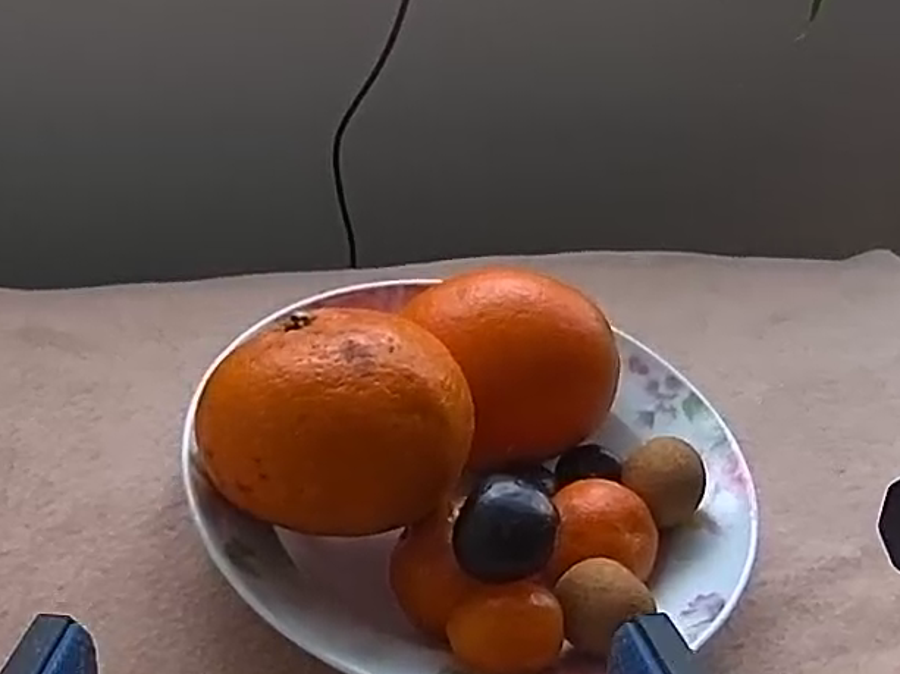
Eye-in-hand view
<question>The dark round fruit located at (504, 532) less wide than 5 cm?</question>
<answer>Yes</answer>
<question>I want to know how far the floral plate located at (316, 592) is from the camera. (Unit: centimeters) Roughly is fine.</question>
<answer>24 cm</answer>
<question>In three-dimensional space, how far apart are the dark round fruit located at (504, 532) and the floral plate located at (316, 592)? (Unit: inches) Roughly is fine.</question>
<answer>2 in</answer>
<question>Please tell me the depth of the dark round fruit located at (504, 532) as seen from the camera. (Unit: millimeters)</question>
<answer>212 mm</answer>
